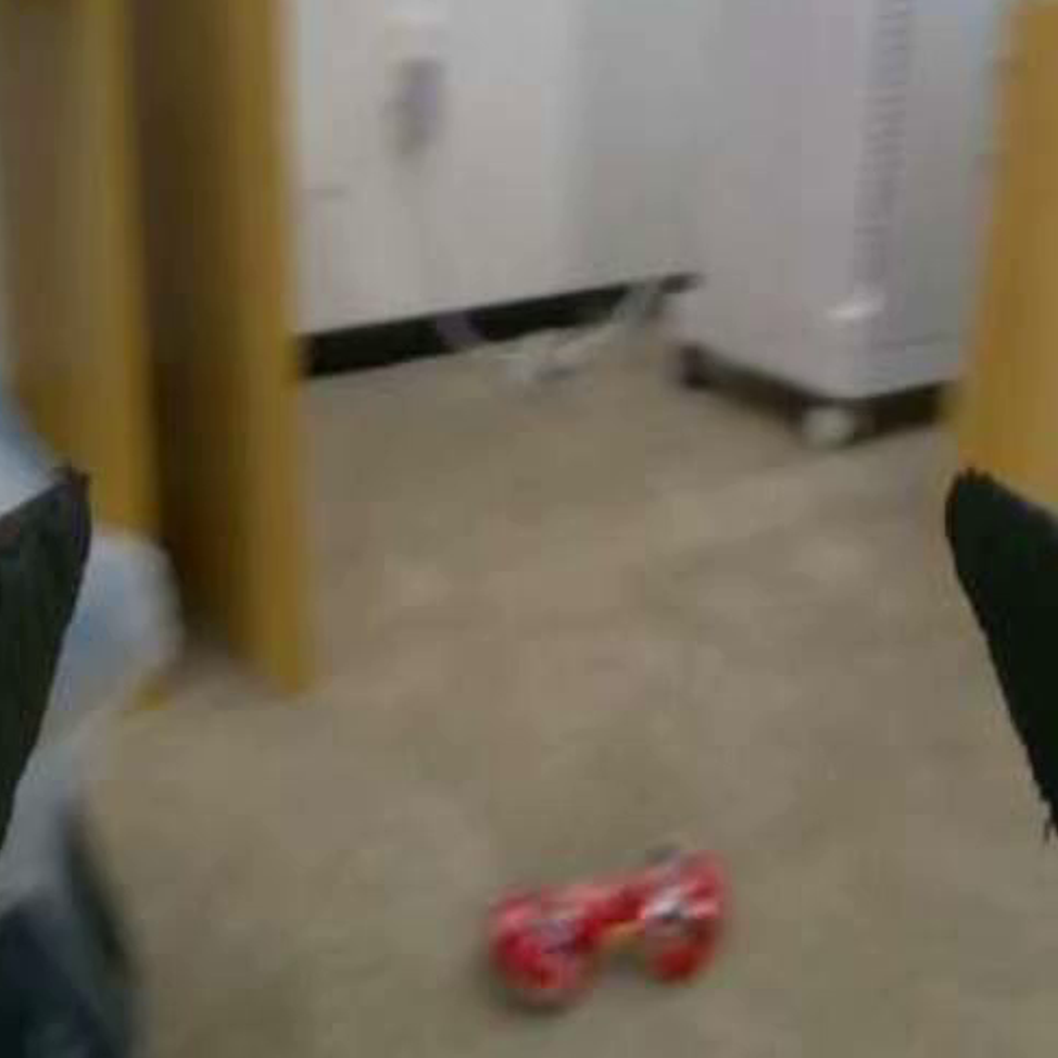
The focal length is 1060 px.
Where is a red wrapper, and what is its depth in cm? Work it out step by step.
Location: (607, 920)
Endpoints: (486, 955), (725, 908)
Apparent size = √((725 - 486)² + (955 - 908)²) = 244 px
Actual size ≈ 13.3 cm
Distance from the camera = focal length · actual size / apparent size = 1060 · 13.3 / 244 = 57.8 cm
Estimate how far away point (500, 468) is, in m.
1.235
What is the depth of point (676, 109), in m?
1.943
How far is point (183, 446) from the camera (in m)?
0.870
